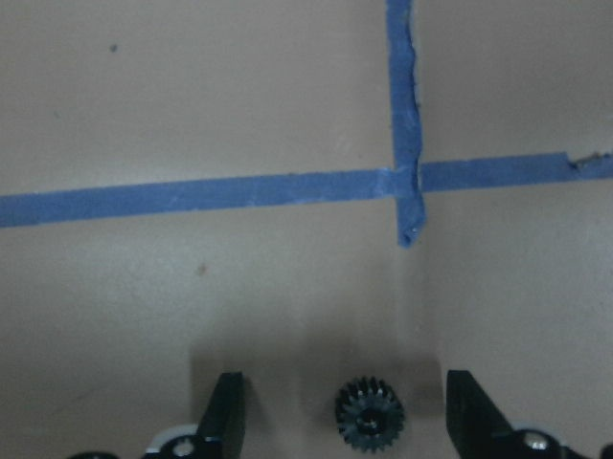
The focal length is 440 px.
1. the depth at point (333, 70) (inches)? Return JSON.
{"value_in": 5.7}
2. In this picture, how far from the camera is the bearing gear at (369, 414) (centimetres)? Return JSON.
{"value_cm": 14.7}
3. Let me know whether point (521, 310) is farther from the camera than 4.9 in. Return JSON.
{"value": true}
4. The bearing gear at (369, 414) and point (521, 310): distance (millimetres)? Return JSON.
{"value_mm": 64}
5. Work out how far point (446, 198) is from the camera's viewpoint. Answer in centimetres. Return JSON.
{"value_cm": 15.1}
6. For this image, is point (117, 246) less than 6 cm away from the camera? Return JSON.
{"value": false}
